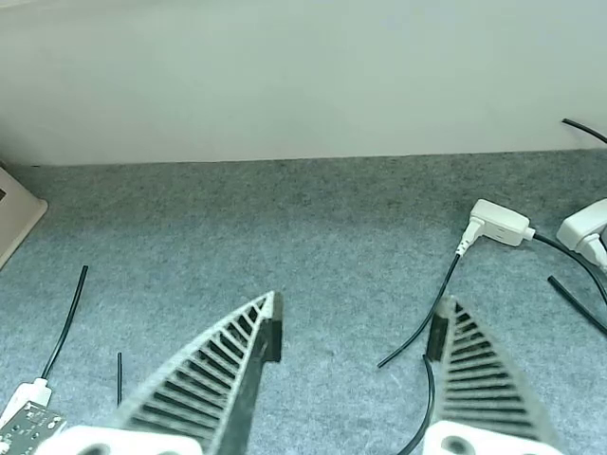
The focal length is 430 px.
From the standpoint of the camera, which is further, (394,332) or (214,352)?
(394,332)

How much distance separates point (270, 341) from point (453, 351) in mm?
50

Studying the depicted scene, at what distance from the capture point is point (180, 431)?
83 mm

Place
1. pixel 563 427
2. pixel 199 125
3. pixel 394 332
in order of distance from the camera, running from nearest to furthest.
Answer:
1. pixel 563 427
2. pixel 394 332
3. pixel 199 125

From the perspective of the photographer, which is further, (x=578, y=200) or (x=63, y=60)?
(x=63, y=60)

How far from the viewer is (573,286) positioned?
365 mm

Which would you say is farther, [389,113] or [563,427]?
[389,113]

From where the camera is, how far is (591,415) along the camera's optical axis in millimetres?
310

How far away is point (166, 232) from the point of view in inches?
20.42

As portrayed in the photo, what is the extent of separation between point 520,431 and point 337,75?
1.269 feet

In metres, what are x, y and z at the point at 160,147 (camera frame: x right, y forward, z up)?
(-0.204, 0.570, 0.107)

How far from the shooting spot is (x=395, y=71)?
406mm

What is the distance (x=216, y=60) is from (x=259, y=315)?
378 millimetres

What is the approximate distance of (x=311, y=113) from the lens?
46.9 cm

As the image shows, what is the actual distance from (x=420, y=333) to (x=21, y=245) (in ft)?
1.732

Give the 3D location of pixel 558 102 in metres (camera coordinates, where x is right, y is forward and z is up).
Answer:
(0.228, 0.401, 0.117)

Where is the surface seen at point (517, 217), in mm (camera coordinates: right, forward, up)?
(182, 383, 9)

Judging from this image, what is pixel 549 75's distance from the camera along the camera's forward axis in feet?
1.244

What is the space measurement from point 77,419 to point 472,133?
0.483 m

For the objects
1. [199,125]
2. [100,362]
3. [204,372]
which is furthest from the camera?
[199,125]

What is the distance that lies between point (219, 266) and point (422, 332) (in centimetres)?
22.5

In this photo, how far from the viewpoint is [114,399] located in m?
0.409

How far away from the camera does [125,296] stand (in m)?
0.478
